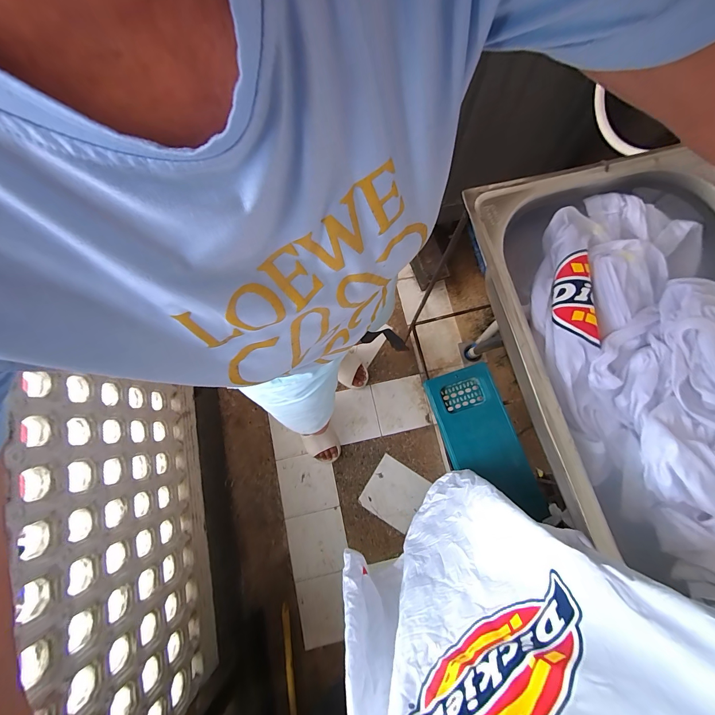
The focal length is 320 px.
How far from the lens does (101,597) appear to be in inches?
24.71

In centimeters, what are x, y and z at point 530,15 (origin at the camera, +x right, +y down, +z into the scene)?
(8.0, -15.8, 14.8)

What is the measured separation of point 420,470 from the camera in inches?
45.26

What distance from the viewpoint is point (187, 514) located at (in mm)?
949

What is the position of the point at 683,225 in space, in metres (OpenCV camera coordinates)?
(0.464, -0.189, 0.457)

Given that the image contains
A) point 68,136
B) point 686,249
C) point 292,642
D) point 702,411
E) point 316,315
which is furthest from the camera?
point 292,642

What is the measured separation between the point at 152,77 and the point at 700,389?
2.010ft

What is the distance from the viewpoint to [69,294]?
14.2cm

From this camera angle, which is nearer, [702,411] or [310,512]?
[702,411]

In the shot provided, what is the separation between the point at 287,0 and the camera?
0.110m

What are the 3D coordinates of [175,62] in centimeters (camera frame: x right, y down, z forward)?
(-6.2, -10.1, 10.9)

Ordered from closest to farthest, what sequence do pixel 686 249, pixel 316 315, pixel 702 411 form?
pixel 316 315 → pixel 702 411 → pixel 686 249

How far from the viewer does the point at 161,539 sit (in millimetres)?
836

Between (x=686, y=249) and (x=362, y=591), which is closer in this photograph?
(x=686, y=249)

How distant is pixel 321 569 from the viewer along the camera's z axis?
1.054 m

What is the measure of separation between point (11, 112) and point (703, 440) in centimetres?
63.6

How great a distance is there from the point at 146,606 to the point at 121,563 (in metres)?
0.141

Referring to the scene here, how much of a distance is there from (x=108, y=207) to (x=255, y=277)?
0.230 feet

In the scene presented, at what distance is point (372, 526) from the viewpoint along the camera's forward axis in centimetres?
111.3

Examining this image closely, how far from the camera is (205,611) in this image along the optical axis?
917 millimetres

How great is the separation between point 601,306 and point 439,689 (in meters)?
0.493

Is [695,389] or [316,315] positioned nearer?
[316,315]

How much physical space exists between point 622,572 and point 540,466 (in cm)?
100.4
